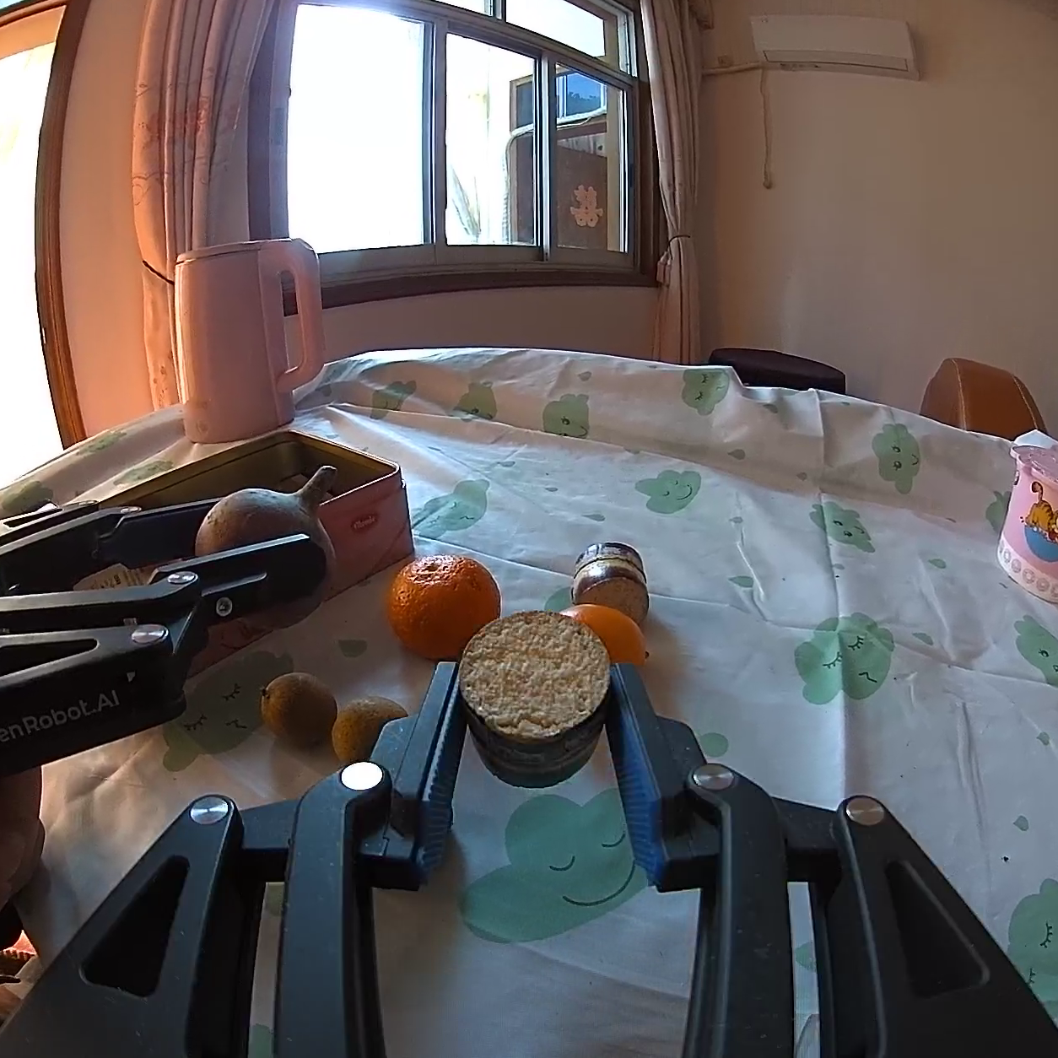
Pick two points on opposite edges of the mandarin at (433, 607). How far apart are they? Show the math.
Actual span ~ 4.4 cm
Opposite edges: (400, 640), (479, 564)
Span in pixels = sqrt((479 - 400)**2 + (640 - 564)**2) = 110 px
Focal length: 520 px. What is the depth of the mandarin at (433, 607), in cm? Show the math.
Depth = focal length * actual span / span in pixels = 520 * 4.4 / 110 = 20.8 cm
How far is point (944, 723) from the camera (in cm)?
15.5
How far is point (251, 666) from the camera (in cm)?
19.7
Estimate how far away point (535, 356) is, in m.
0.487
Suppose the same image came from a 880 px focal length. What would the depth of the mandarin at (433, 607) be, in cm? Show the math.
Depth = focal length * actual span / span in pixels = 880 * 4.4 / 110 = 35.2 cm
